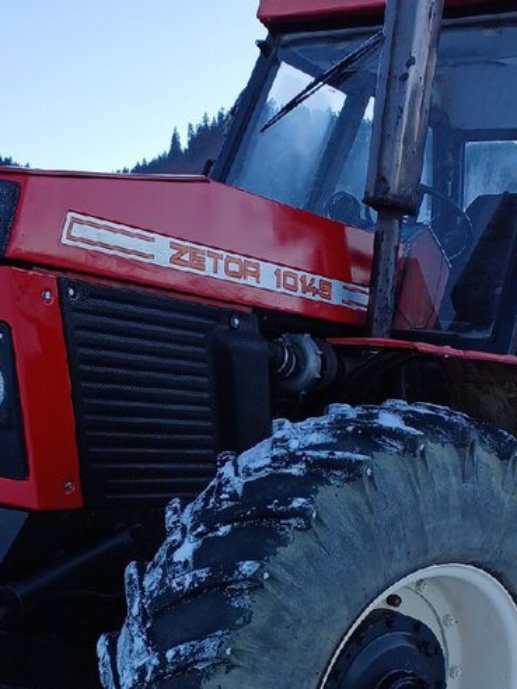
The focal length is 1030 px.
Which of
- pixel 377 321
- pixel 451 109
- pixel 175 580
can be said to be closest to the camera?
pixel 175 580

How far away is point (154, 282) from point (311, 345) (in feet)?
1.68

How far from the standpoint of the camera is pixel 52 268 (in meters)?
2.41

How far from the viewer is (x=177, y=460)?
2.62 m

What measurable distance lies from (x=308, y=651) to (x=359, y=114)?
217cm

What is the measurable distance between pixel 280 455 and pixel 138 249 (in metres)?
0.69

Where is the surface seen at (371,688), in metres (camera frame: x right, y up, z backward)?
(0.26, -0.77, -2.24)

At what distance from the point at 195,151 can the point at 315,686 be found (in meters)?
2.56

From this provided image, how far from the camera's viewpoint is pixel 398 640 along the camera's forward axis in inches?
90.2

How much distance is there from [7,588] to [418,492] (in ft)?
3.14

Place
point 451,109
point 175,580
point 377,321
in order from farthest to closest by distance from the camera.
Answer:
point 451,109, point 377,321, point 175,580

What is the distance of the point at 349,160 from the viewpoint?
3.58 m

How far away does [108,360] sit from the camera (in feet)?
8.18

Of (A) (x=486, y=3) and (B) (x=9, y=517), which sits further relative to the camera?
(A) (x=486, y=3)

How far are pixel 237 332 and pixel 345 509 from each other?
31.3 inches

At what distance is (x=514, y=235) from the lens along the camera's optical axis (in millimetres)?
3137

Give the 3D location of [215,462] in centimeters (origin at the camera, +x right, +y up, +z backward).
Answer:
(-11, -31, -269)

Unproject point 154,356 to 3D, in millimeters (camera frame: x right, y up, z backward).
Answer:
(-255, -33, -2572)

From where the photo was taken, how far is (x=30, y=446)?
2385 mm

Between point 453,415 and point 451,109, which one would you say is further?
point 451,109

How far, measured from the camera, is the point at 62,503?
2439mm

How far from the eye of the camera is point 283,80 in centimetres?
367

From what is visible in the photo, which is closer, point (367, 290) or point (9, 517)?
point (9, 517)
